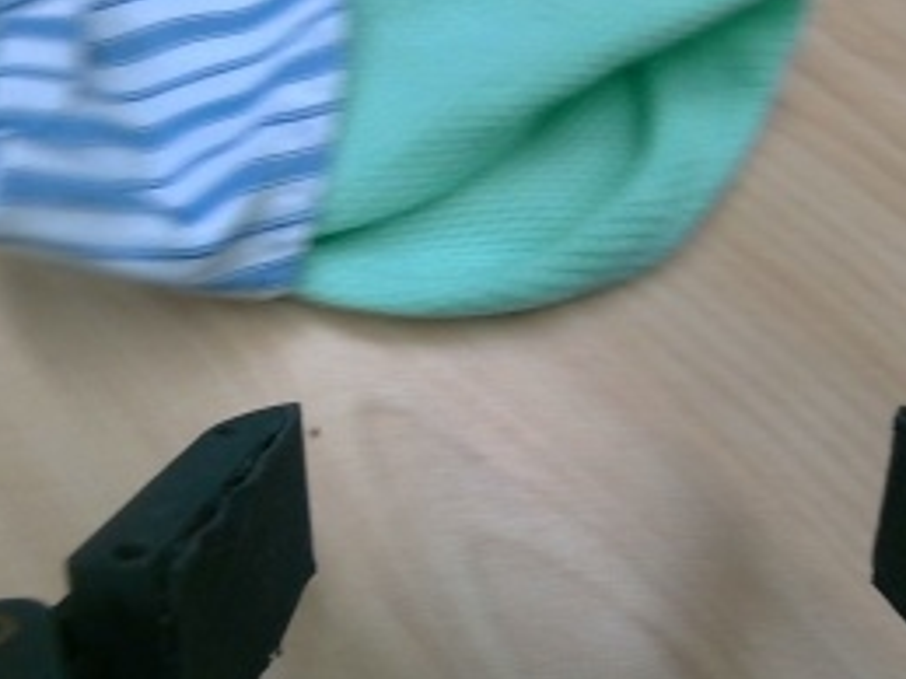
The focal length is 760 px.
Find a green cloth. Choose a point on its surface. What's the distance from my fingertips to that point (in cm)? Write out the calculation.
Where the fingertips would meet: at (587, 442), depth ≈ 11.2 cm
Green cloth: at (561, 99), depth ≈ 13.9 cm
Forward = object depth - fingertip depth = 13.9 - 11.2 = 2.7 cm
Right of the fingertips ≈ -0.3 cm
Down from the fingertips ≈ -6.1 cm
Distance = √(forward² + right² + down²) = √(2.7² + (-0.3)² + (-6.1)²) = 6.7 cm
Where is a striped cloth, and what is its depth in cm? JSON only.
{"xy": [187, 127], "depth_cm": 12.6}
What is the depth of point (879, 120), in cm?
15.9
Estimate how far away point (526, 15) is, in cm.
14.0
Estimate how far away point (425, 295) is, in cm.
13.0
